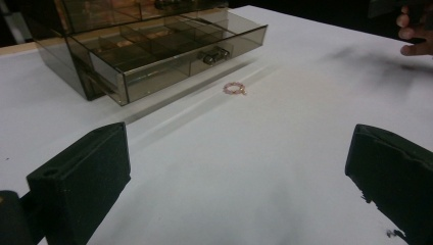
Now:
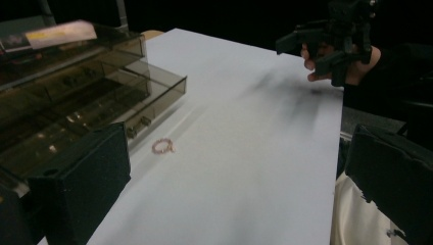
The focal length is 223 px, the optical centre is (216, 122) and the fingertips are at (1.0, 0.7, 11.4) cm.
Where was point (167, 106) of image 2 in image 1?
[242, 53]
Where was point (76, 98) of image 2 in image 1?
[161, 25]
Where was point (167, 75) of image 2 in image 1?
[246, 22]
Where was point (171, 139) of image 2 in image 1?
[244, 84]
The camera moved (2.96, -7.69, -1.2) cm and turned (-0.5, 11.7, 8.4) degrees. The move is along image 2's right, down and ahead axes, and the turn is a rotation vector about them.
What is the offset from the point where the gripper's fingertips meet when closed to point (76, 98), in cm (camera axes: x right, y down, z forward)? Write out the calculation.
Same point in image 1: (161, 25)
Lens distortion: small
Corrected for the turn = (161, 25) rotated by (0.5, -11.7, -8.4) degrees = (94, 28)
Disparity in y = 28 − 98 = -70 px
Pixels from centre = 28 − 122 = -94 px
Depth = (focal length × move down − pixels from centre × move ahead) / disparity = (223 × (-7.69) − (-94) × (-1.2)) / (-70) = (-1714.87 − 112.8) / (-70) = -1827.67 / (-70) = 26.1 cm
Right of the camera ≈ -16.7 cm
Down from the camera ≈ -2.9 cm
From the fingertips = (right, down, depth) − fingertips = (-16.7, -2.9, 26.1) − (1.0, 0.7, 11.4) = (-17.7, -3.6, 14.7) cm
Is that point where the fingertips would close? no
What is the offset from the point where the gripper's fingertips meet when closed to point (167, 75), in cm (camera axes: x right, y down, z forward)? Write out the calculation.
Same point in image 1: (246, 22)
Lens distortion: small
Corrected for the turn = (246, 22) rotated by (0.5, -11.7, -8.4) degrees = (185, 20)
Disparity in y = 20 − 75 = -55 px
Pixels from centre = 20 − 122 = -102 px
Depth = (focal length × move down − pixels from centre × move ahead) / disparity = (223 × (-7.69) − (-102) × (-1.2)) / (-55) = (-1714.87 − 122.4) / (-55) = -1837.27 / (-55) = 33.4 cm
Right of the camera ≈ -7.3 cm
Down from the camera ≈ -7.2 cm
From the fingertips = (right, down, depth) − fingertips = (-7.3, -7.2, 33.4) − (1.0, 0.7, 11.4) = (-8.3, -7.9, 22.0) cm
Is that point where the fingertips would close? no
